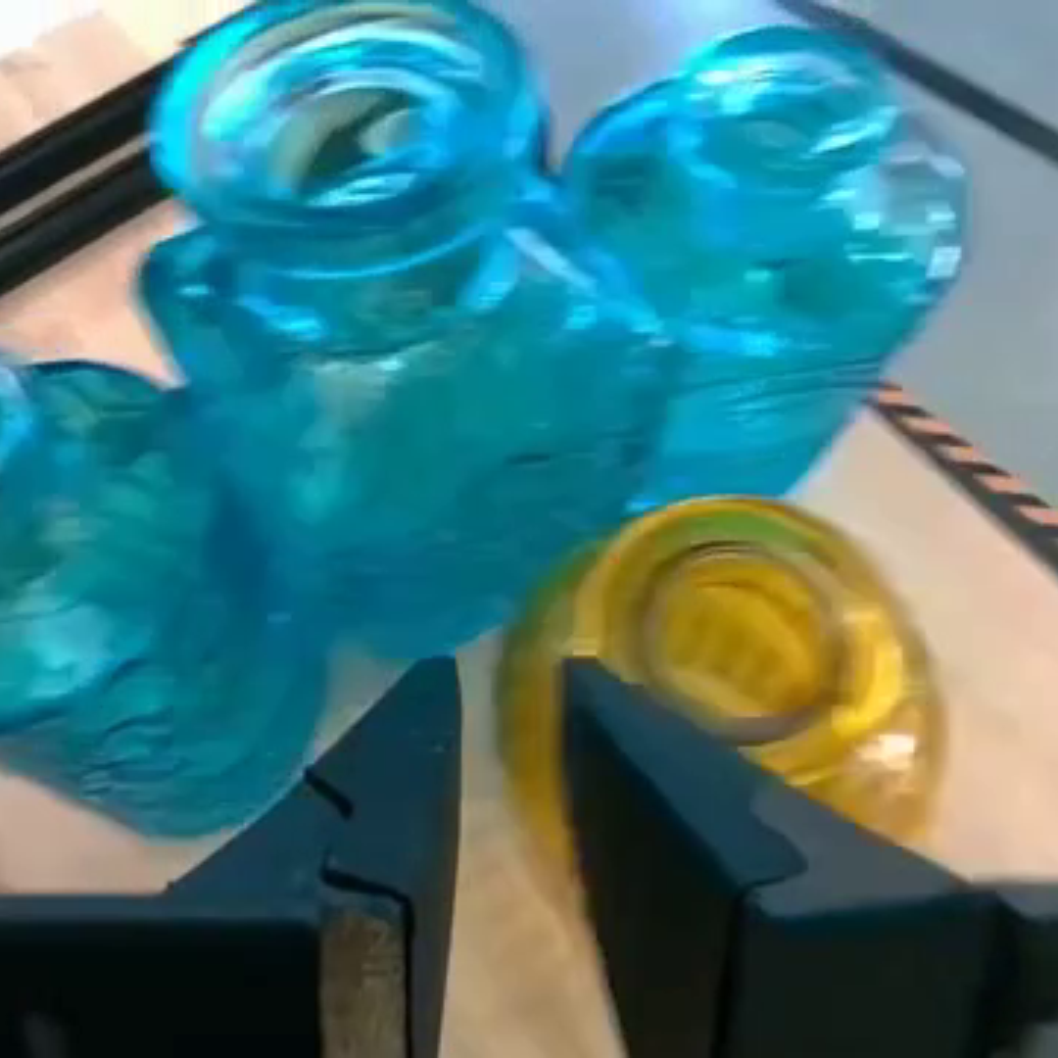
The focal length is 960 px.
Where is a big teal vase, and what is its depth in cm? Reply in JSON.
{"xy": [418, 354], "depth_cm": 12.8}
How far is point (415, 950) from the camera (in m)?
0.064
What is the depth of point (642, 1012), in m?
0.079
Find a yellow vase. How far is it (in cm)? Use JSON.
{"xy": [724, 603], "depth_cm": 13.5}
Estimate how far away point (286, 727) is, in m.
0.193
